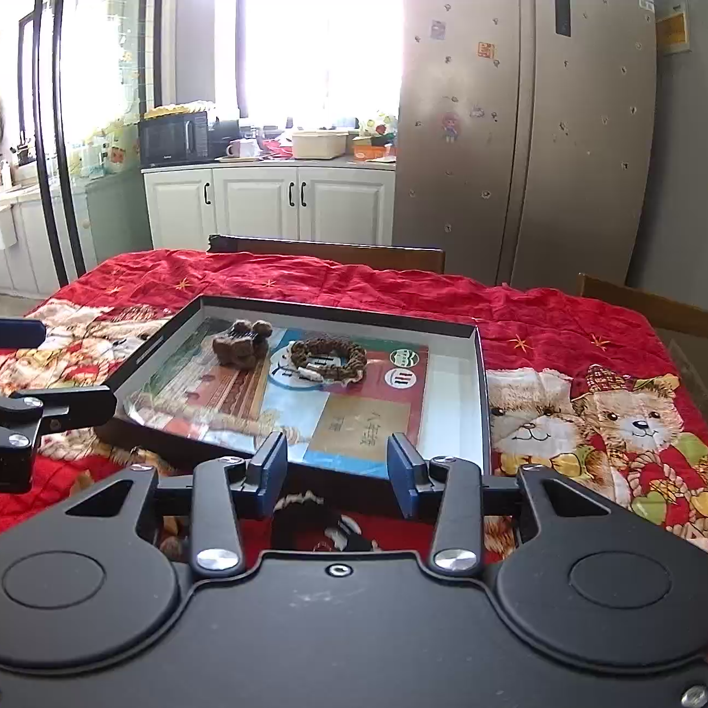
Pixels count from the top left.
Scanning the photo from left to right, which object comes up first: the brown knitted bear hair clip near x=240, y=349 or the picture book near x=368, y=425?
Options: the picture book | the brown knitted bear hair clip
the brown knitted bear hair clip
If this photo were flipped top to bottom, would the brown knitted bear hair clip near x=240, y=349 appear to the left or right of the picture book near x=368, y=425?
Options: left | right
left
